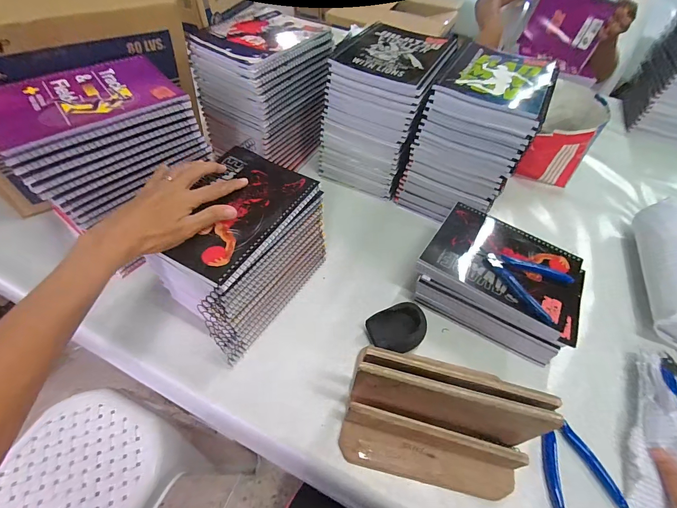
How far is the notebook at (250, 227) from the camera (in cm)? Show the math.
Opposite edges: (284, 167), (212, 287)
Actual size across the view ~ 17.3 cm
Size in pixels = sqrt((284 - 212)**2 + (287 - 167)**2) = 140 px
Focal length ~ 330 px
Depth = focal length * actual size / size in pixels = 330 * 17.3 / 140 = 40.8 cm
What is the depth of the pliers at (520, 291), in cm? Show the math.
Opposite edges: (487, 253), (567, 284)
Actual size across the view ~ 12.1 cm
Size in pixels = sqrt((567 - 487)**2 + (284 - 253)**2) = 86 px
Depth = focal length * actual size / size in pixels = 330 * 12.1 / 86 = 46.4 cm
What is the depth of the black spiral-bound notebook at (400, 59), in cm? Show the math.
Opposite edges: (336, 48), (437, 70)
Actual size across the view ~ 17.4 cm
Size in pixels = sqrt((437 - 336)**2 + (70 - 48)**2) = 103 px
Depth = focal length * actual size / size in pixels = 330 * 17.4 / 103 = 55.7 cm
